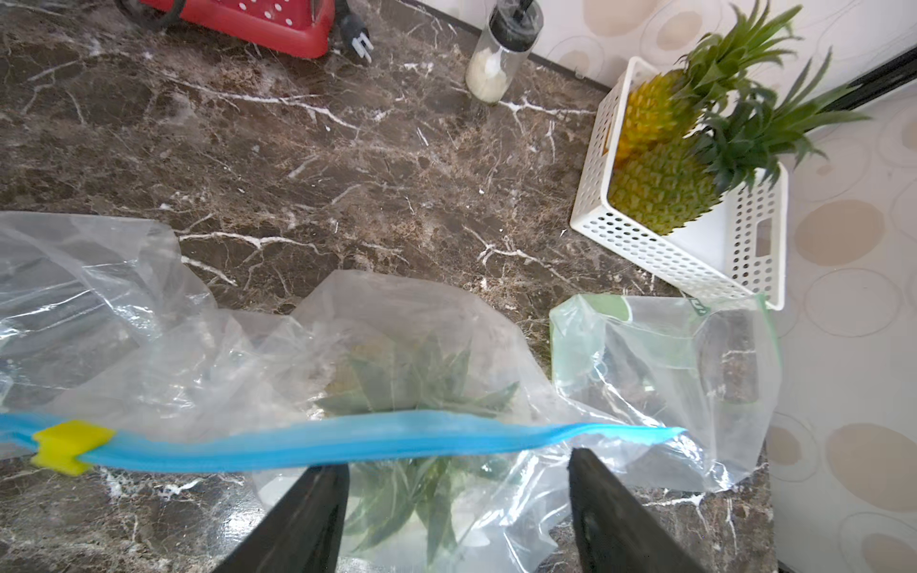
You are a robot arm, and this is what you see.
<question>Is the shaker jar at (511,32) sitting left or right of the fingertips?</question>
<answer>right</answer>
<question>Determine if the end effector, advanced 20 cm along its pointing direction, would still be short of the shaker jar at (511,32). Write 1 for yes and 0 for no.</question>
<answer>1</answer>
